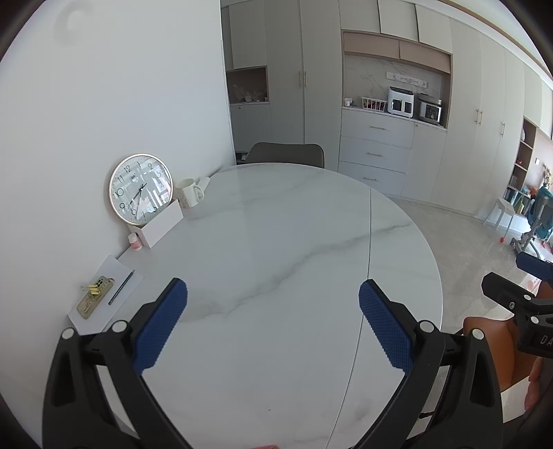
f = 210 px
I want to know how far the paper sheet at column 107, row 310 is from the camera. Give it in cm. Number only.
44.1
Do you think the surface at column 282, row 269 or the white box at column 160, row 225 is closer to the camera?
surface at column 282, row 269
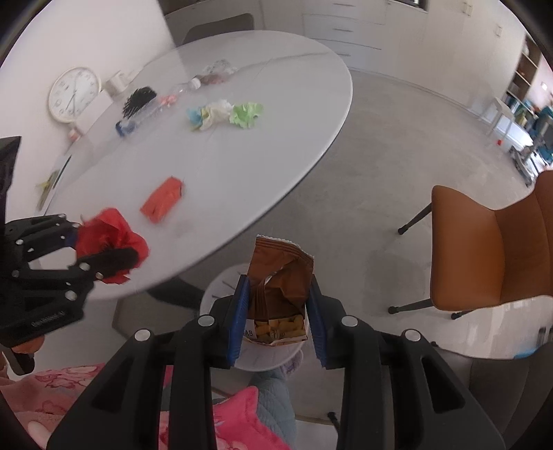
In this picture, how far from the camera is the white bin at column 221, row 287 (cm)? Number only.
52.3
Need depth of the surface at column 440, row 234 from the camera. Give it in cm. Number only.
54.6
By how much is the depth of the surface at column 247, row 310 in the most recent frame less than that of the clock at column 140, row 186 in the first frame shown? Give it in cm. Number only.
53.9
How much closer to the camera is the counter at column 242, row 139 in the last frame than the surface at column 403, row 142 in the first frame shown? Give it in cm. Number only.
146.7
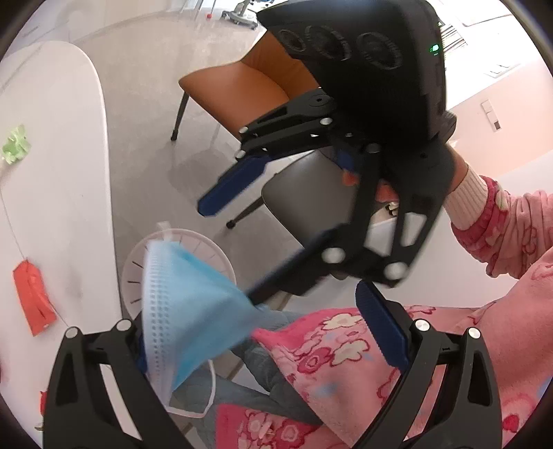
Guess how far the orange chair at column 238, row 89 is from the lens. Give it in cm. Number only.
74.9
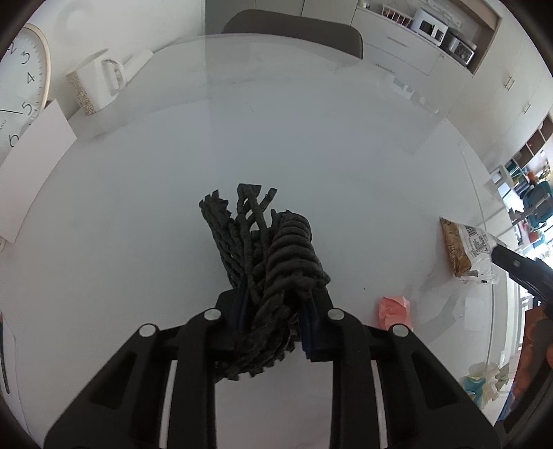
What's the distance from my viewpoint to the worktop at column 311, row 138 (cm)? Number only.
23.5
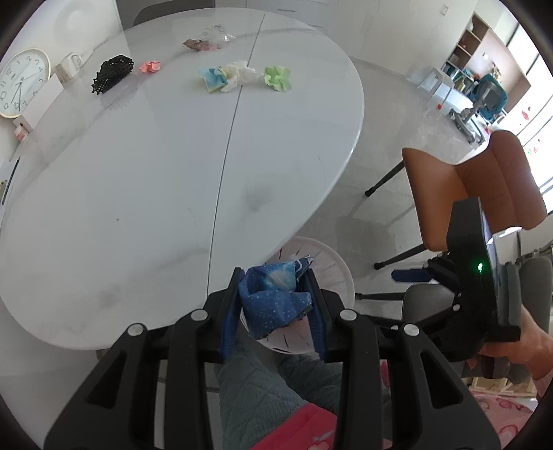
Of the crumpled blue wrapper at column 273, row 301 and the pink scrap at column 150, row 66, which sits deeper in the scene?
pink scrap
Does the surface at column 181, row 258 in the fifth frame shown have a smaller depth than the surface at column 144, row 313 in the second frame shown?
Yes
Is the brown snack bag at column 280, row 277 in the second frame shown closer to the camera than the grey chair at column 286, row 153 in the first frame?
Yes
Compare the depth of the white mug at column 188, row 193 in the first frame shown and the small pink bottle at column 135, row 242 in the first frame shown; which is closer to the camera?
small pink bottle
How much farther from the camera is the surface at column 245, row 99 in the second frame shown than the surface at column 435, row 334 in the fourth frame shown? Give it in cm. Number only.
25.9
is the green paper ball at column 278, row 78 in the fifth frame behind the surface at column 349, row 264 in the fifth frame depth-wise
No
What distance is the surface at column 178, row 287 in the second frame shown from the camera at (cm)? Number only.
43.7
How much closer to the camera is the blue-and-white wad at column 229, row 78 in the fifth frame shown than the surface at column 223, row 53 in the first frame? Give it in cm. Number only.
60.2
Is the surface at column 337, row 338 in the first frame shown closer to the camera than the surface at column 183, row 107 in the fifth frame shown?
No
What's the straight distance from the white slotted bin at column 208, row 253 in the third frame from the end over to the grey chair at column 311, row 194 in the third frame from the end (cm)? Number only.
44.4
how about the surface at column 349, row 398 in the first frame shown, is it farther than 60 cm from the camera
No
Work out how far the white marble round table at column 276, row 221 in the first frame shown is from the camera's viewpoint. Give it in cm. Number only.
73.9
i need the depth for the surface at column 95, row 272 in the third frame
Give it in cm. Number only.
16.8
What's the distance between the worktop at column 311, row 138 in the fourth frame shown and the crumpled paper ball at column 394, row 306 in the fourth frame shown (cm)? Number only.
20.1
